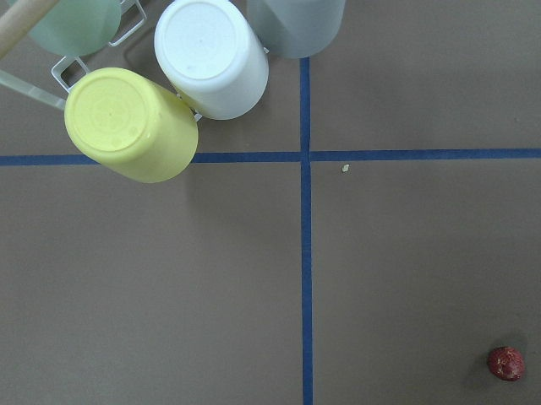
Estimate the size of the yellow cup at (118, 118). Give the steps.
Actual span ≈ 9.6 cm
Edge pixels: (70, 93), (192, 157)
Span in the image = √((192 - 70)² + (157 - 93)²) = 138 px
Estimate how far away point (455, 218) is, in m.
0.382
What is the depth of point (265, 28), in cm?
28.1
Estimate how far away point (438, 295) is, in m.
0.383
